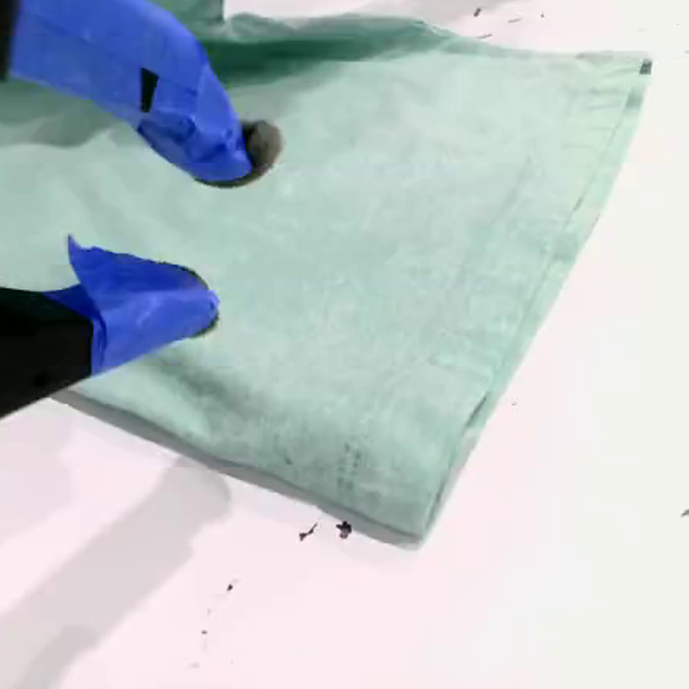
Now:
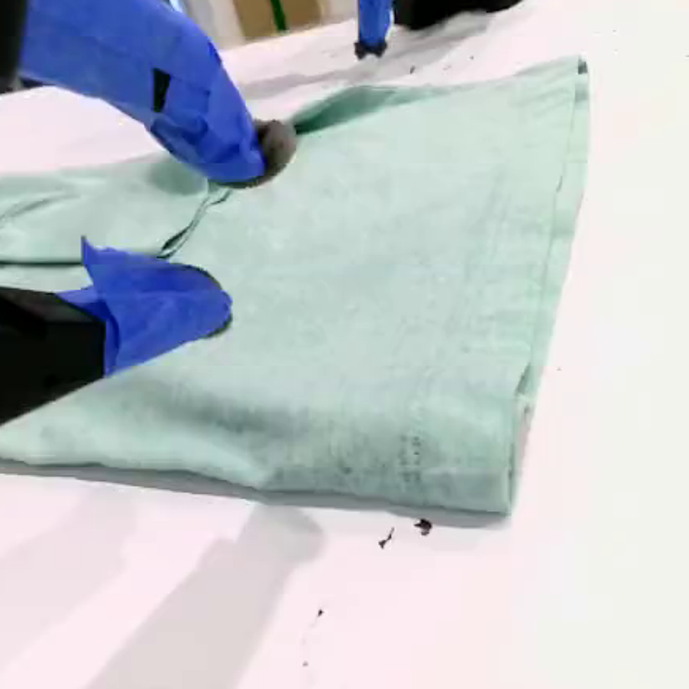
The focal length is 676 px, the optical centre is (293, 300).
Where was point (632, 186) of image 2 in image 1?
[649, 219]
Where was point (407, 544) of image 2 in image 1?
[325, 542]
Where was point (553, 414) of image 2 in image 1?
[493, 447]
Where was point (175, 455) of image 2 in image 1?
[132, 399]
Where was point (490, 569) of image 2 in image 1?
[390, 584]
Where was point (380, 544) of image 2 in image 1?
[301, 536]
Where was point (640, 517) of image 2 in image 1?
[536, 568]
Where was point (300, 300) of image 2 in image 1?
[291, 261]
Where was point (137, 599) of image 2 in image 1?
[66, 532]
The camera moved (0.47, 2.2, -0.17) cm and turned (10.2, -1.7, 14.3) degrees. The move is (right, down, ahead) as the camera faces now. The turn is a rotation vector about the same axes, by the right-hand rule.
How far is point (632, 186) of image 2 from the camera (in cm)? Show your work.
Same point in image 1: (649, 219)
Lens distortion: too large to triangulate
Depth by eye ≈ 21.3 cm
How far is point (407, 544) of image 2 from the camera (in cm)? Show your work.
Same point in image 1: (325, 542)
Lens distortion: too large to triangulate
Depth by eye ≈ 12.2 cm
